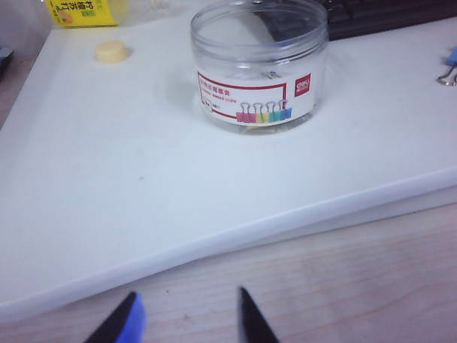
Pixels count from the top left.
1. In image terms, is the yellow-labelled bottle left of the end effector? Return a boolean.
true
2. Which direction along each gripper axis, and how far, to get the fingertips on the yellow cap? I need it in metres.
Seen from the gripper's frame, the fingertips reach the yellow cap by moving 0.112 m to the left, 0.006 m up and 0.314 m forward.
3. End effector frame, image vertical: up or down toward the yellow-labelled bottle?
The gripper, to aim squarely at the yellow-labelled bottle, must move in the image up.
